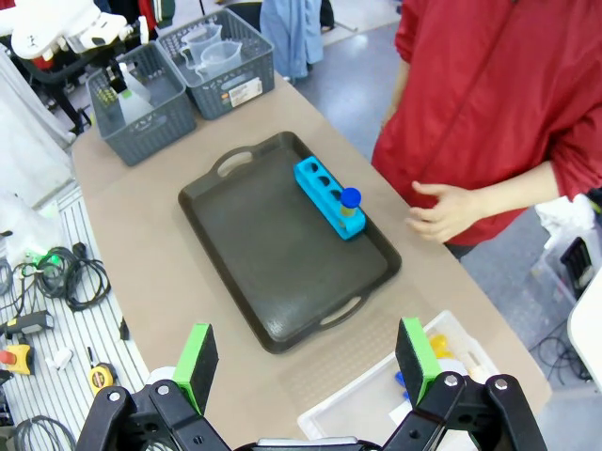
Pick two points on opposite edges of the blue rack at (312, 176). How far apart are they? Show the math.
Physical size ≈ 17.4 cm
Edges: (301, 162), (358, 232)
Size in pixels = √((358 - 301)² + (232 - 162)²) = 90 px
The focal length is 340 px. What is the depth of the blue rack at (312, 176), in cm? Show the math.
Distance from the camera = focal length × physical size / size in pixels = 340 × 17.4 / 90 = 65.7 cm
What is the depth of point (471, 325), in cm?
55.1
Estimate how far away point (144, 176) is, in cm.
73.9
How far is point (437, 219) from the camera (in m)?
0.53
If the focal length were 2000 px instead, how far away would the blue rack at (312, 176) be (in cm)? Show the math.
Distance from the camera = focal length × physical size / size in pixels = 2000 × 17.4 / 90 = 386.7 cm
